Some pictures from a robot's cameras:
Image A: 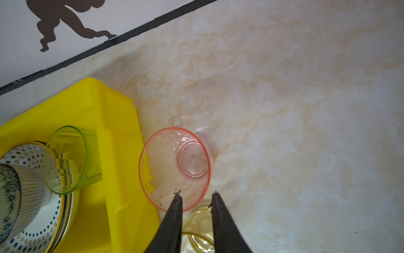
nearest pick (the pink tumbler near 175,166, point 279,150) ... Point 279,150.
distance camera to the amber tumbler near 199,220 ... 220 mm.
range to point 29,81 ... 413 mm.
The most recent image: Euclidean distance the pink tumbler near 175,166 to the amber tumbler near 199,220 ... 86 mm.
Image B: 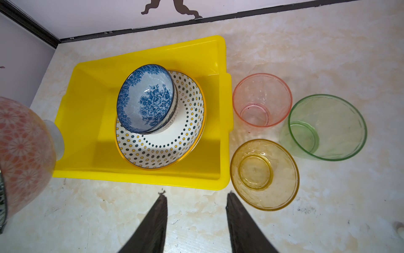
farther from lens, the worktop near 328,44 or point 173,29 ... Point 173,29.
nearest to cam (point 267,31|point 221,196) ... Point 221,196.
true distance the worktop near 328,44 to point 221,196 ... 370 mm.
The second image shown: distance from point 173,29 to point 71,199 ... 514 mm.
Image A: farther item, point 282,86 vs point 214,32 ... Point 214,32.
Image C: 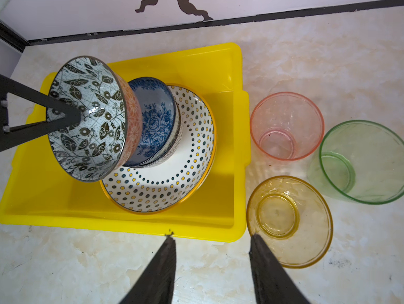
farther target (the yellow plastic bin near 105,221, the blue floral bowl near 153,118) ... The blue floral bowl.
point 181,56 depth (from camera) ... 264 mm.
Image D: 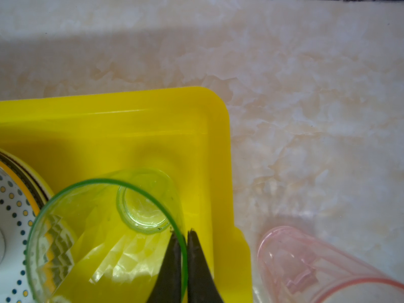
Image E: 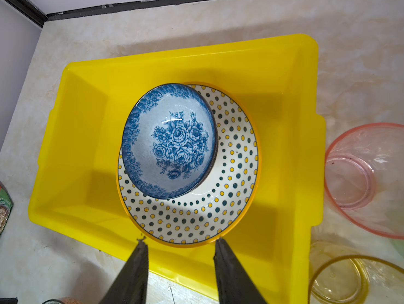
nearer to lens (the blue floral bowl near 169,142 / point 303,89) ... Point 303,89.
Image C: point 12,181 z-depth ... 289 mm.
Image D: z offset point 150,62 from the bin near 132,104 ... 96 mm.
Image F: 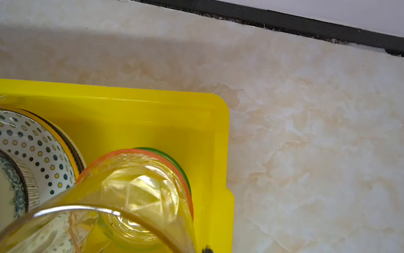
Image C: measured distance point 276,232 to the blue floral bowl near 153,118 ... 248 mm.
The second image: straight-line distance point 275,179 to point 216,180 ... 118 mm.
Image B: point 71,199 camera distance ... 359 mm.
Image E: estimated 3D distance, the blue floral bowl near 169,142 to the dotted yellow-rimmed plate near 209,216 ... 103 mm.
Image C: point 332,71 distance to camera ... 292 mm.
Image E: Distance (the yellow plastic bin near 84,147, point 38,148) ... 199 mm.
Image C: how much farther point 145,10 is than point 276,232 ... 183 mm.
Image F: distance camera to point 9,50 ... 292 mm.
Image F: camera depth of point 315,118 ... 290 mm.
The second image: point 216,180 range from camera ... 192 mm.
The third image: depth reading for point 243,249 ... 264 mm.
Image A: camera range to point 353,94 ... 193 mm.
